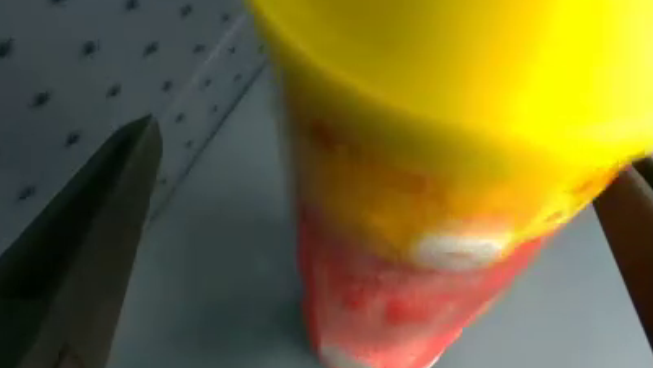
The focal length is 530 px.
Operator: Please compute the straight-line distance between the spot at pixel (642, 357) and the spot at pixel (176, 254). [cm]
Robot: 22.0 cm
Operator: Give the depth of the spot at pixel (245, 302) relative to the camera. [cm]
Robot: 25.5 cm
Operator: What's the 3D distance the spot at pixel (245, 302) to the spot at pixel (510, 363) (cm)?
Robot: 12.3 cm
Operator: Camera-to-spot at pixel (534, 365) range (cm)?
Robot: 23.9 cm
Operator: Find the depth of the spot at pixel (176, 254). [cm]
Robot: 26.6 cm
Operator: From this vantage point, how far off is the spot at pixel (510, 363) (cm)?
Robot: 24.0 cm
